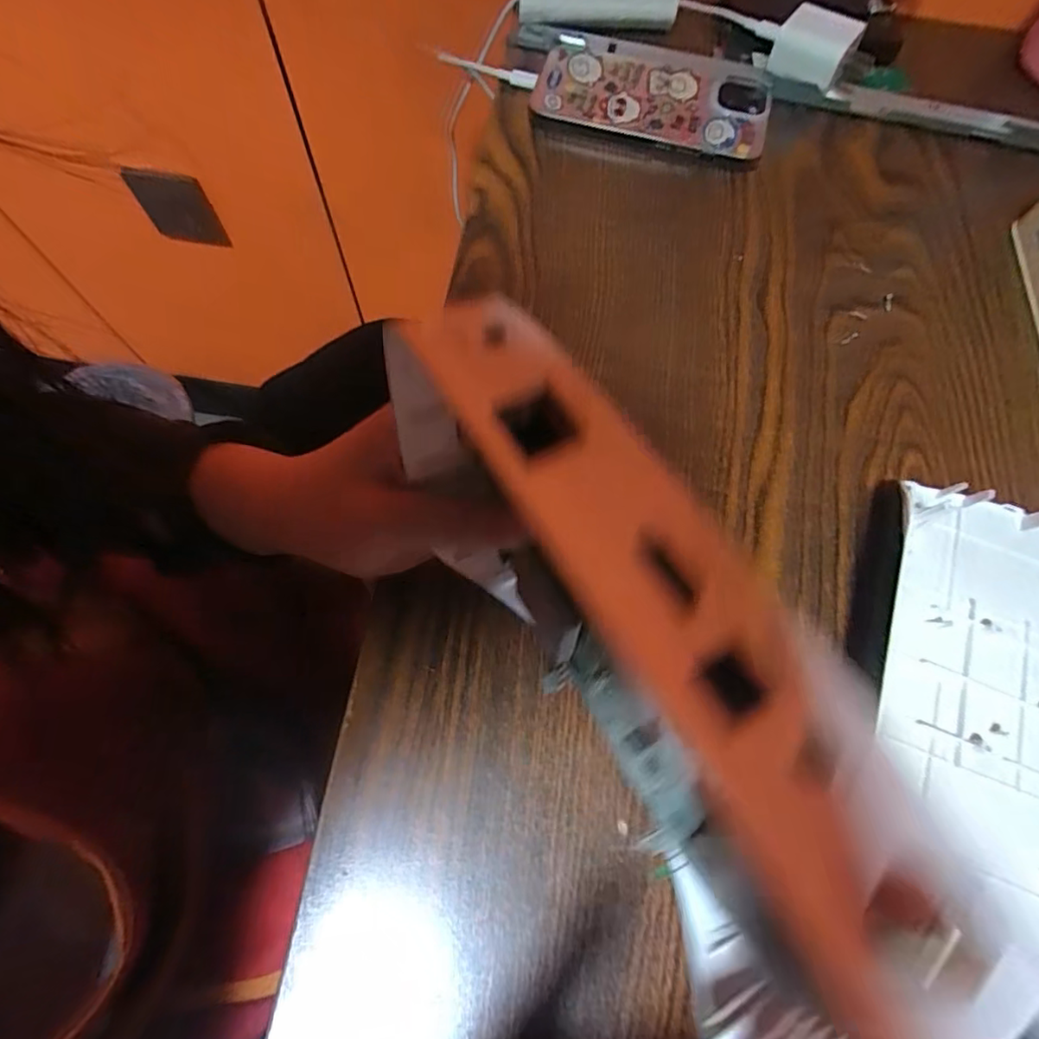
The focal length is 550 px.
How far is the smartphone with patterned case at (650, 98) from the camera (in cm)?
33.7
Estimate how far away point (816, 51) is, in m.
0.316
